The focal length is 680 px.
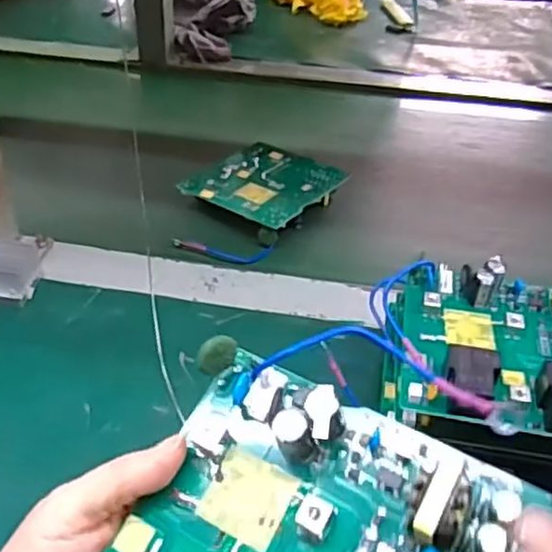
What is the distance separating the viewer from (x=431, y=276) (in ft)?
1.370

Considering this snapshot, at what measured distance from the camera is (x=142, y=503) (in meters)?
0.256

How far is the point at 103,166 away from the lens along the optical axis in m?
0.761

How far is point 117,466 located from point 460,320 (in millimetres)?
234

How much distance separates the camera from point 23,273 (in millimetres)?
509

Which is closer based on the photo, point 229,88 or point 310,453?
point 310,453

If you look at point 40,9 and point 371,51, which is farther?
point 40,9

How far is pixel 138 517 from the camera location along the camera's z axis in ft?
0.827

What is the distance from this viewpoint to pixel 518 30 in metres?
1.031

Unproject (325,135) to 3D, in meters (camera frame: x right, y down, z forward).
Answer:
(0.057, -0.161, 0.772)

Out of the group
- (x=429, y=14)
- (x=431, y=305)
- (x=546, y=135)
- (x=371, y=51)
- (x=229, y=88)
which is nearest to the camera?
(x=431, y=305)

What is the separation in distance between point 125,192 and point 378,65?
1.262 feet

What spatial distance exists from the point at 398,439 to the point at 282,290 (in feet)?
0.982

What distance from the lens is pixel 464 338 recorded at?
0.398 meters

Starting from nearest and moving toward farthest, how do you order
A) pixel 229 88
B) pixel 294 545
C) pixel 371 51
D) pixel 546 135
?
pixel 294 545, pixel 546 135, pixel 229 88, pixel 371 51

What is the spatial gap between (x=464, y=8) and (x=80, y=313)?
882 mm

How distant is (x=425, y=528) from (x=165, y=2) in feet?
2.570

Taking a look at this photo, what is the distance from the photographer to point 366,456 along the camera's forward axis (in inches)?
9.80

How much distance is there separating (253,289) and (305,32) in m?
0.594

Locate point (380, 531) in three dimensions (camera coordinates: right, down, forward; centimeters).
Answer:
(3.5, 8.6, 23.5)

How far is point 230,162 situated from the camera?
0.664m

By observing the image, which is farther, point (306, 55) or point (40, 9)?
point (40, 9)

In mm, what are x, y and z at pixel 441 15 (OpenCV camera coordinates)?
(262, -413, 1061)
